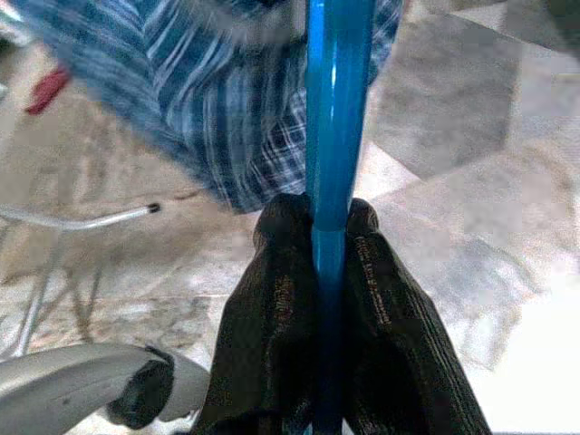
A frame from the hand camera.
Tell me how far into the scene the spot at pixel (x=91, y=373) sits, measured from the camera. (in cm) I'd say 39.8 cm.
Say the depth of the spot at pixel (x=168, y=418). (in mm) Approximately 490 mm.
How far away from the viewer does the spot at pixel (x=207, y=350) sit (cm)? The depth is 82.7 cm.
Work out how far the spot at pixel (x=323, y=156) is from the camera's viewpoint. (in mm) Roughly 64 mm from the viewpoint.
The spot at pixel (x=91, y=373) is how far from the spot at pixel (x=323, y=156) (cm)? That's roughly 43.9 cm.
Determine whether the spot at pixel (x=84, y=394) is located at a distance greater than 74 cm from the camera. Nope.
